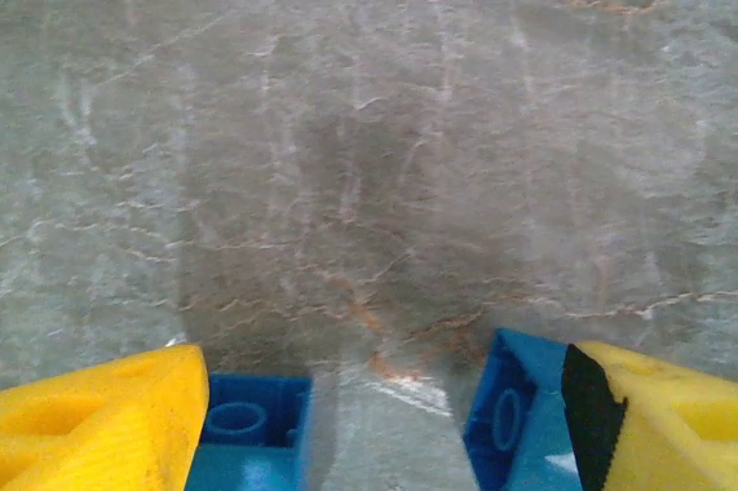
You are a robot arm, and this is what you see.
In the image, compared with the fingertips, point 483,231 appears higher.
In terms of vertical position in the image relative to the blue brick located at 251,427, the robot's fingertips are further up.
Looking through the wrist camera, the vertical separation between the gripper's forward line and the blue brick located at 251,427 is 1 inch down.
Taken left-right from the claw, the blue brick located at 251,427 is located 1 inch left.
